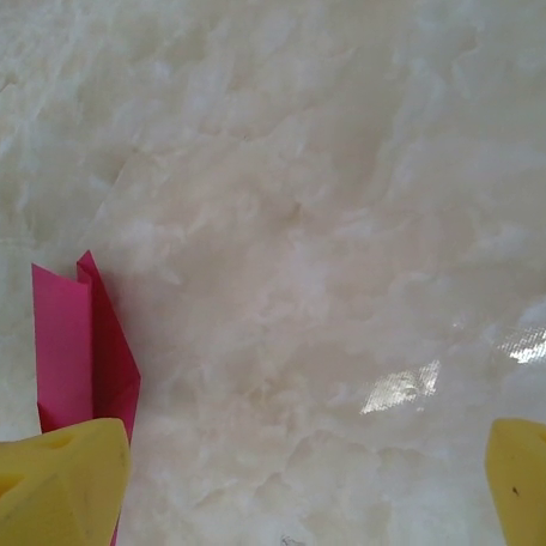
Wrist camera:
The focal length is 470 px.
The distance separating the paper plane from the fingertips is 19.9 centimeters.
